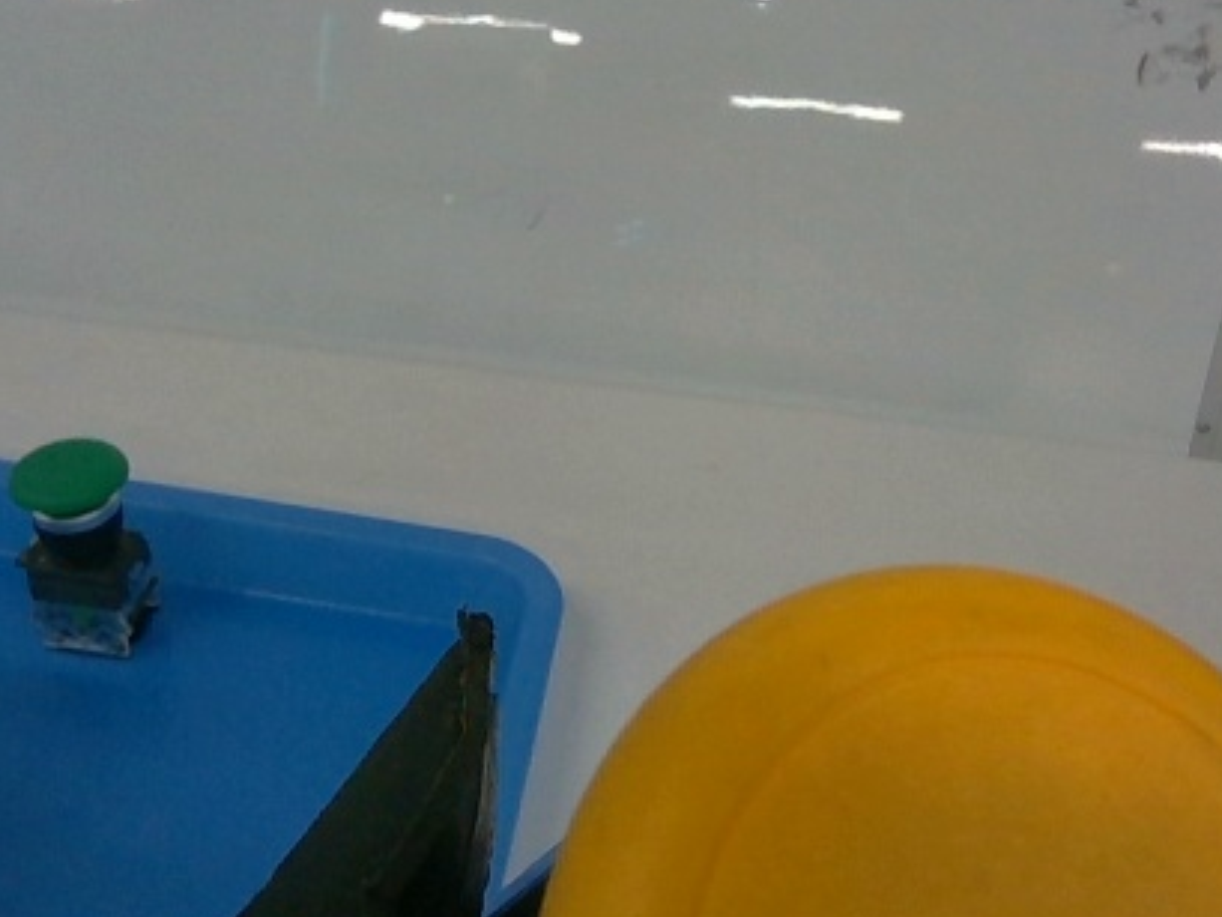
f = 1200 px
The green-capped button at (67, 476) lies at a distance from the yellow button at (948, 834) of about 39.5 cm.
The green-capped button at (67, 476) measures 3.8 cm across.
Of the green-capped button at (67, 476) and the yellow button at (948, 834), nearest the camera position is the yellow button.
